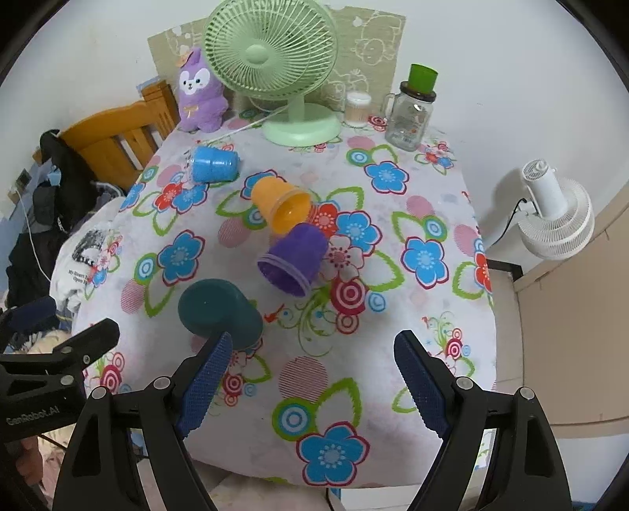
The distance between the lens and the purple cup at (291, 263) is 25.6 centimeters.
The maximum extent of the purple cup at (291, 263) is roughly 9.2 centimeters.
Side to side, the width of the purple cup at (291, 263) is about 5.9 centimeters.
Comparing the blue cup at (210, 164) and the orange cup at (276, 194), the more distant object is the blue cup.
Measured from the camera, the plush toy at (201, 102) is 40.7 centimeters away.
